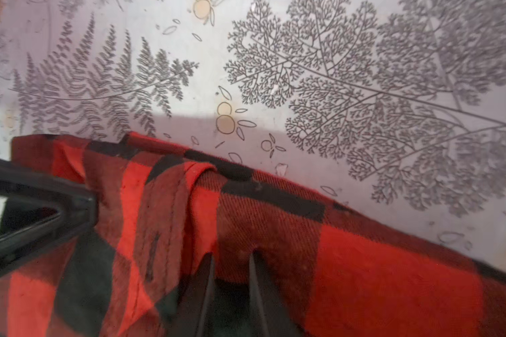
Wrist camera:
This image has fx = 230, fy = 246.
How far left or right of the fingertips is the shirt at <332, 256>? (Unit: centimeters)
right: 3.7 cm

